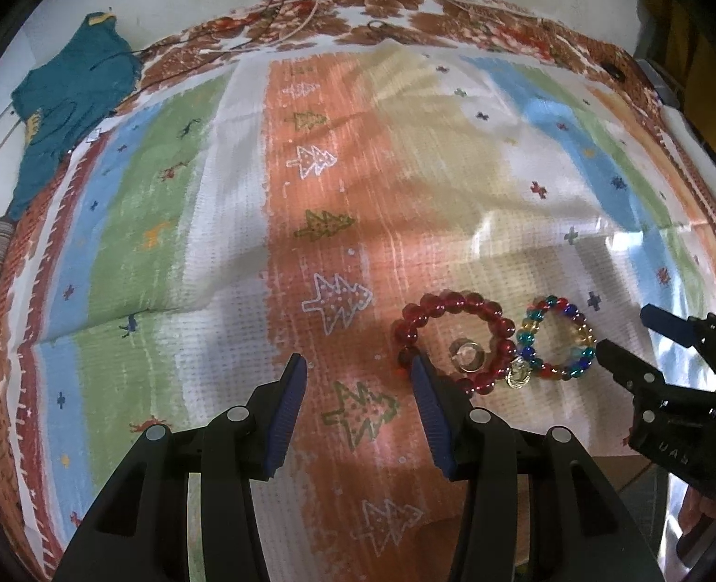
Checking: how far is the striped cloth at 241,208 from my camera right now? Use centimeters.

20

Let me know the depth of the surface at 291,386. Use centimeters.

10

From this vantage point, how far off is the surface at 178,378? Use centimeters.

15

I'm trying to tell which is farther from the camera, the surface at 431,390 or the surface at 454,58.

surface at 454,58

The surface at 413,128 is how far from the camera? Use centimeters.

24

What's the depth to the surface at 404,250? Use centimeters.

18

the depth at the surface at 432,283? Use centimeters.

18

